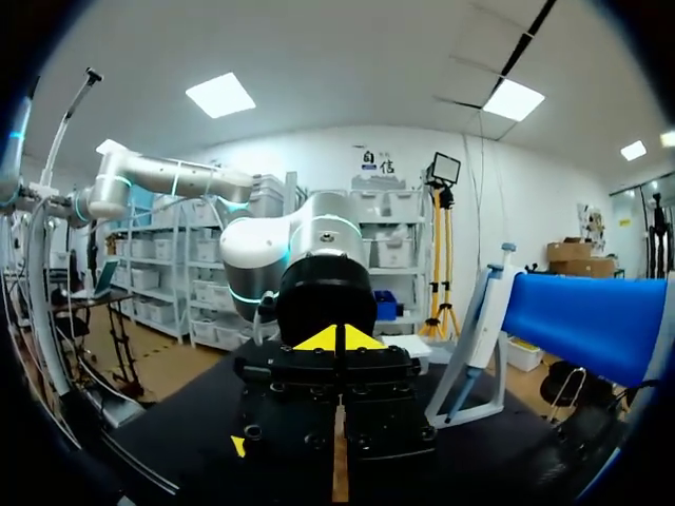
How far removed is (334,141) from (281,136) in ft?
2.30

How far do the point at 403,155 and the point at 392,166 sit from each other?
0.20 metres

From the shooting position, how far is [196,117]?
6.199ft

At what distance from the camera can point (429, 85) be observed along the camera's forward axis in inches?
62.38

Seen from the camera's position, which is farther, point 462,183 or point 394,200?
point 462,183

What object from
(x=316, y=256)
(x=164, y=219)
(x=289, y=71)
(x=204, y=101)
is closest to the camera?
(x=316, y=256)

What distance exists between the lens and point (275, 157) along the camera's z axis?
247.0 centimetres

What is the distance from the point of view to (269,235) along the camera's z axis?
0.936 ft

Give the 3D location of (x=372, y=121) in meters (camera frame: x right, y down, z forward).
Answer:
(0.363, -1.479, 2.325)

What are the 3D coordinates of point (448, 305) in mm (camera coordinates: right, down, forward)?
(959, 526, 1792)

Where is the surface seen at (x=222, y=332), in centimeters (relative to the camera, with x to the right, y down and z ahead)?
(-115.9, 83.0, 181.0)

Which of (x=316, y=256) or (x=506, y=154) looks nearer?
(x=316, y=256)

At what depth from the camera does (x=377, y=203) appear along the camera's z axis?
72.73 inches

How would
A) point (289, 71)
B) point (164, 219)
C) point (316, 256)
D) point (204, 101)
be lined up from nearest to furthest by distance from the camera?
point (316, 256), point (289, 71), point (204, 101), point (164, 219)

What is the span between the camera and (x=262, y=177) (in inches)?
74.63

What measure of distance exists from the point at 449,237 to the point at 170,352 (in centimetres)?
302.0

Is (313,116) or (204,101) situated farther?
(313,116)

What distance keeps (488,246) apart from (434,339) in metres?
2.18

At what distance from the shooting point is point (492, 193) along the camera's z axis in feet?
7.39

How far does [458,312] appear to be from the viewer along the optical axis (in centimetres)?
218.6

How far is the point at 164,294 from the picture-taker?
199.3 cm

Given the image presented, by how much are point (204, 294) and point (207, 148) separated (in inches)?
83.07

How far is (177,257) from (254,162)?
147.5cm
